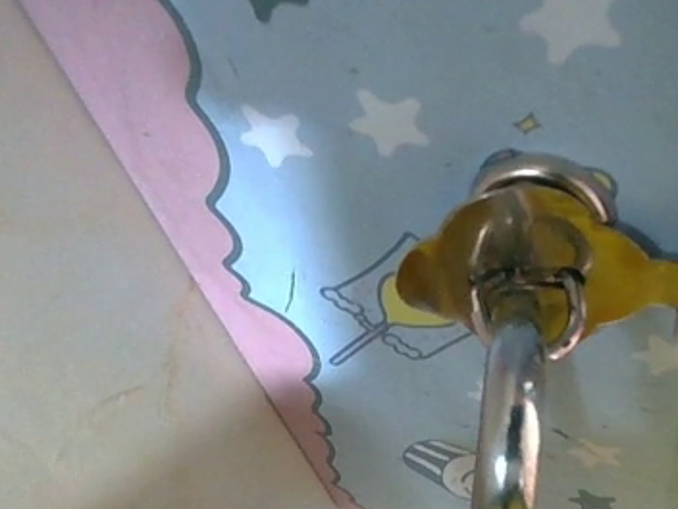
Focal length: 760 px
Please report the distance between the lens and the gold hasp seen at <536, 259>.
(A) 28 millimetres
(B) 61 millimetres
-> (B) 61 millimetres
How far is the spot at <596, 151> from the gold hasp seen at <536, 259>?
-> 11 millimetres.
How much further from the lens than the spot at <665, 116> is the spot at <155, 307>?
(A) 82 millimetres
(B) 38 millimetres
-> (B) 38 millimetres
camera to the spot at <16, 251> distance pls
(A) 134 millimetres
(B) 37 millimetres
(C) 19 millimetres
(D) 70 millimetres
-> (D) 70 millimetres
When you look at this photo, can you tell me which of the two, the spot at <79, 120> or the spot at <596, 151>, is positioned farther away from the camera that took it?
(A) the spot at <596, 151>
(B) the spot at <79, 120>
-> (B) the spot at <79, 120>
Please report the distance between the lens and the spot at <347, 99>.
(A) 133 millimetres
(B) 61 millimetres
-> (B) 61 millimetres
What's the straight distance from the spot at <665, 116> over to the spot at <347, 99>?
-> 24 millimetres.
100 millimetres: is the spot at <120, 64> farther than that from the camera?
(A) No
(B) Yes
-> (A) No
